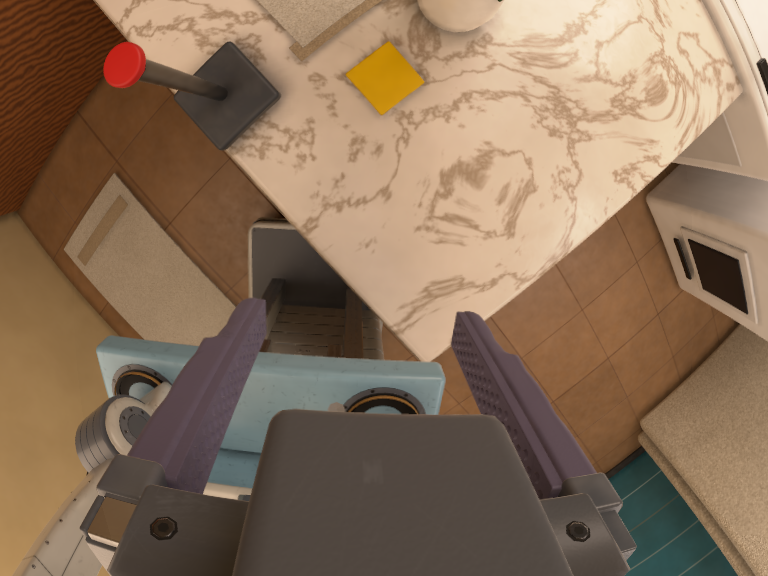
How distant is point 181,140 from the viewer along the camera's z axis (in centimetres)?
149.6

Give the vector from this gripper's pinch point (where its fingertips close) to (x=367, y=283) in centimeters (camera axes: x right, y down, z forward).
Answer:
(-2.5, -2.5, 66.4)

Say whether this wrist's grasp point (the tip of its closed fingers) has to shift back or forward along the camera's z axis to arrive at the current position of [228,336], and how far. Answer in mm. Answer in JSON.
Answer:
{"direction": "back", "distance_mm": 42}

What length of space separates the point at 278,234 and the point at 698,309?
2521mm

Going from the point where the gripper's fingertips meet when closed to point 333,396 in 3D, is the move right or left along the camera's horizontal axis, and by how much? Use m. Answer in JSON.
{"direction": "left", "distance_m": 0.061}

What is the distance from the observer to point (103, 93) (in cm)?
136.7

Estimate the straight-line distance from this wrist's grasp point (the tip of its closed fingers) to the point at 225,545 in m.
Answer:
0.124

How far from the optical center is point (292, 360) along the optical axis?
1.777 feet

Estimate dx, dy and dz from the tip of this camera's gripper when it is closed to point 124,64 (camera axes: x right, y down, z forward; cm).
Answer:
(-26.4, -25.1, 14.0)

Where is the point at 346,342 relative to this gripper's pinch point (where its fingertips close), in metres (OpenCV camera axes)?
(-0.095, 0.137, 0.926)

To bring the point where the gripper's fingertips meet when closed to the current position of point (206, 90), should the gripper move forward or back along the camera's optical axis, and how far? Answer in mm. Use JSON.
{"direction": "forward", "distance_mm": 365}

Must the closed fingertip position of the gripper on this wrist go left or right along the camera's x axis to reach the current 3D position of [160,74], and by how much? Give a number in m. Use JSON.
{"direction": "left", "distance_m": 0.261}

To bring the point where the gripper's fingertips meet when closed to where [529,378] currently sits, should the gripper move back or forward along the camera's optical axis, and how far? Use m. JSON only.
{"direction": "back", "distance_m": 0.049}

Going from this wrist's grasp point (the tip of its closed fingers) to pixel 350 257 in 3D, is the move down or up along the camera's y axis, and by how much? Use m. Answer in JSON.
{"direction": "up", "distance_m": 0.078}

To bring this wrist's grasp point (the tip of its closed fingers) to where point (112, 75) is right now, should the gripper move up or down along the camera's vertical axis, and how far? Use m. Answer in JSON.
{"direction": "up", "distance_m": 0.242}

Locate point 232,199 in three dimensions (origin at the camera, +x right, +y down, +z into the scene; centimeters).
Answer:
(-66.1, -38.6, 161.0)

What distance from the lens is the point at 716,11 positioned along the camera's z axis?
591 mm

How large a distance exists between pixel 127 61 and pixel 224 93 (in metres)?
0.326

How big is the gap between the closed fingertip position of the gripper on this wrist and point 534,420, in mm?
89
